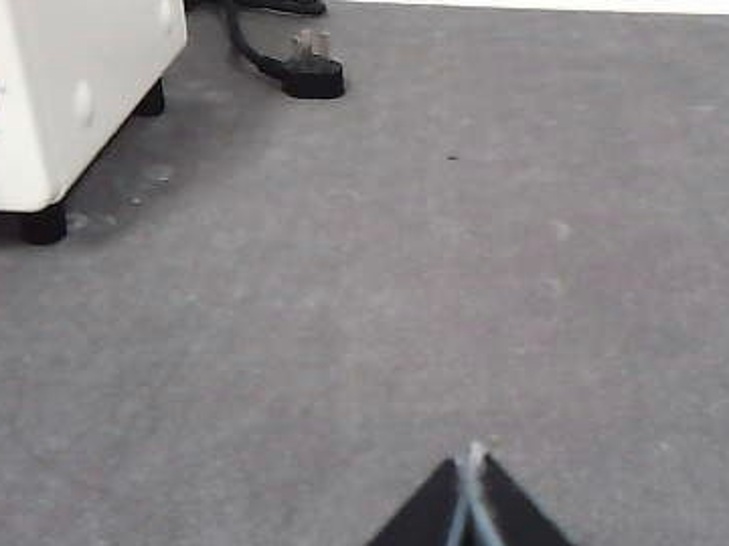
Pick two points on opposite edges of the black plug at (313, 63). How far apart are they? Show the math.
Actual span: about 3.3 cm
Opposite edges: (286, 63), (341, 63)
Apparent span = 341 - 286 = 55 px
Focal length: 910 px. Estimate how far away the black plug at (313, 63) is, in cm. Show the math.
Depth = focal length * actual span / apparent span = 910 * 3.3 / 55 = 54.6 cm
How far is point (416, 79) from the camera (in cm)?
58.9
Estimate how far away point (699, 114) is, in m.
0.569
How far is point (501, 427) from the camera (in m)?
0.316
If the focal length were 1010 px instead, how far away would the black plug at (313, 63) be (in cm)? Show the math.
Depth = focal length * actual span / apparent span = 1010 * 3.3 / 55 = 60.6 cm
